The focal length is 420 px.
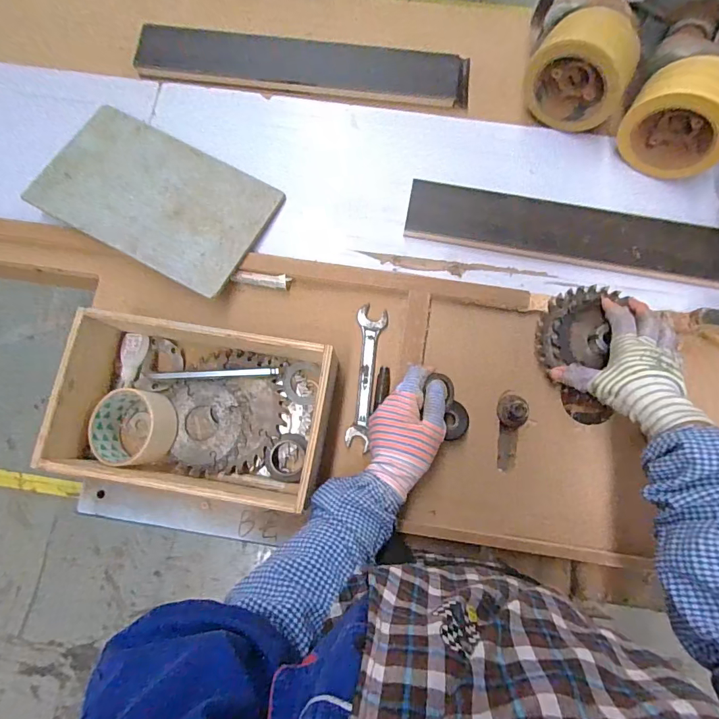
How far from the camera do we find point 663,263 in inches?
20.58

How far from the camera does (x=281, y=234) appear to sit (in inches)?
21.45

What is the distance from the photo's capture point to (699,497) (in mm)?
343

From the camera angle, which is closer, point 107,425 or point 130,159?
point 107,425

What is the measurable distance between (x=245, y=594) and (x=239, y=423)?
0.642 feet

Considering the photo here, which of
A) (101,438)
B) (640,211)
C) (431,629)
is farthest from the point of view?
(640,211)

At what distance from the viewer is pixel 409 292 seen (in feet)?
1.684

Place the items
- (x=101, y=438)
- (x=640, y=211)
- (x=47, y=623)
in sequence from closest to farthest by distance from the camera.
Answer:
(x=101, y=438) → (x=640, y=211) → (x=47, y=623)

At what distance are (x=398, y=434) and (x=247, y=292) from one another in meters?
0.257

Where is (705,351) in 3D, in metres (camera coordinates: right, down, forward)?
(0.416, -0.009, 0.511)

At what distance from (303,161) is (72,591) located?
53.78 inches

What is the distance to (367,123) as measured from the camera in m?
0.572

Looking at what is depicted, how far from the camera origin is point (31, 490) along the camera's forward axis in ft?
3.989

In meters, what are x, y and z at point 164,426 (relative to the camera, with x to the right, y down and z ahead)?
(-0.217, 0.075, 0.472)

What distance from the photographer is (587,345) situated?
49.4 centimetres

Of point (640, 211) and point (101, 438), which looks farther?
point (640, 211)

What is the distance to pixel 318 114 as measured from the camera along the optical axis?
1.891 ft

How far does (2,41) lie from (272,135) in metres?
0.801

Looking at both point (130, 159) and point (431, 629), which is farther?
point (130, 159)

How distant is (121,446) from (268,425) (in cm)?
17.8

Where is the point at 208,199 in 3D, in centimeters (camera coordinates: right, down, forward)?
(-19.2, -20.3, 53.8)

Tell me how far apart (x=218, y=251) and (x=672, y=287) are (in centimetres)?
55.9

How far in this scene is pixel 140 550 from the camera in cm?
124.2
